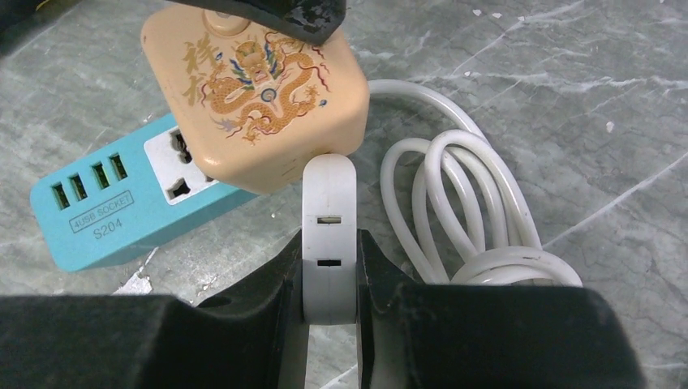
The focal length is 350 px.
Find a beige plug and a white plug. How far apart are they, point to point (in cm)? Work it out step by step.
Beige plug: at (266, 93), depth ≈ 10.2 cm
White plug: at (328, 223), depth ≈ 10.6 cm
Gap in the image plane ≈ 4.2 cm
Depth gap = 10.6 − 10.2 = 0.4 cm
Distance = √(gap in the image plane² + depth gap²) = √(4.2² + 0.4²) = 4.2 cm
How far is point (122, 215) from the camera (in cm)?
16.4
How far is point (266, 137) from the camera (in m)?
0.101
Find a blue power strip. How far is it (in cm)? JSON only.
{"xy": [113, 206], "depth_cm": 16.5}
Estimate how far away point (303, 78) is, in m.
0.102
